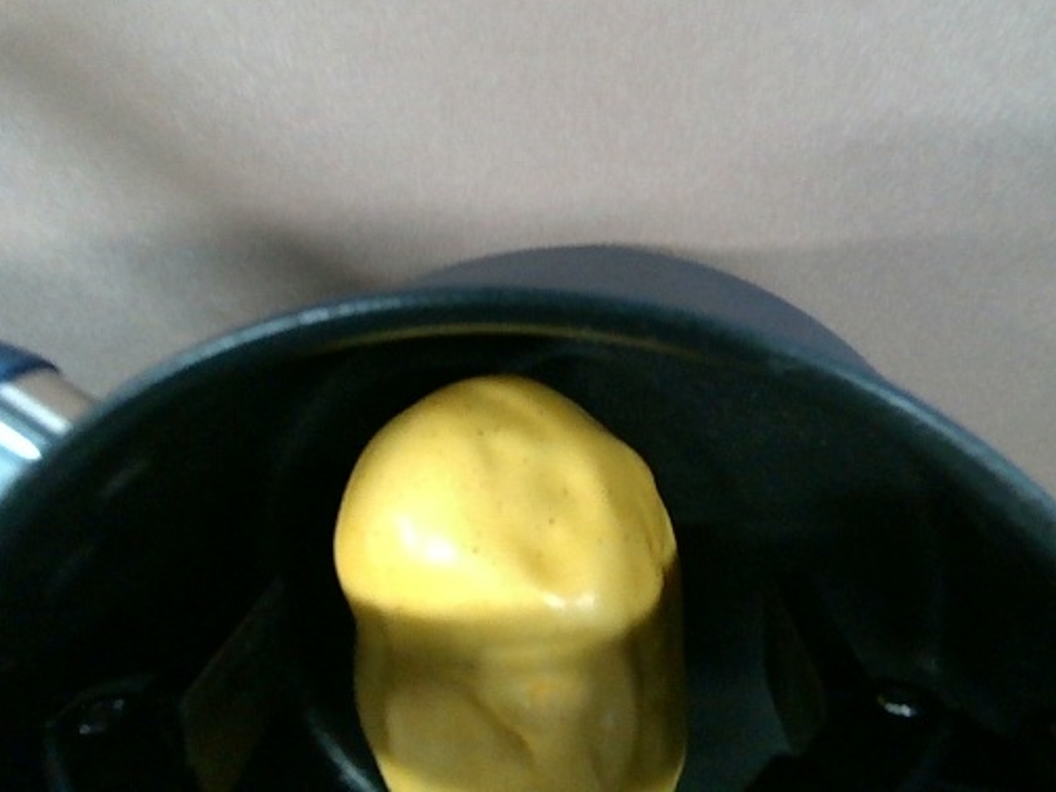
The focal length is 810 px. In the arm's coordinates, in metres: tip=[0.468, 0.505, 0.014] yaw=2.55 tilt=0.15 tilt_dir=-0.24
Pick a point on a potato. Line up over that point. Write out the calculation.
Potato: at (506, 562)
Going straight down, the gripper lands at: (528, 587)
Offset right in the image ≈ 0.005 m (as if seen from straight overhead; perspective puts the point's pixel left of the landing spot)
Offset up in the image ≈ 0.025 m
Image right, in the arm's axes = (cos(yaw), sin(yaw)) = (cos(2.55), sin(2.55)) = (-0.830, 0.558)
Image up, in the arm's axes = (-sin(yaw), cos(yaw)) = (-0.558, -0.830)
Move = offset right × image right + offset up × image up = 0.005 × (-0.830, 0.558) + 0.025 × (-0.558, -0.830) = (-0.018, -0.018) m
Goal = tip + move = (0.468, 0.505) + (-0.018, -0.018) = (0.450, 0.487) m
Length of the move = √((-0.018)² + (-0.018)²) = 0.025 m
Lined up before the move (within 0.02 m)? 0.025 ≥ 0.02, so no
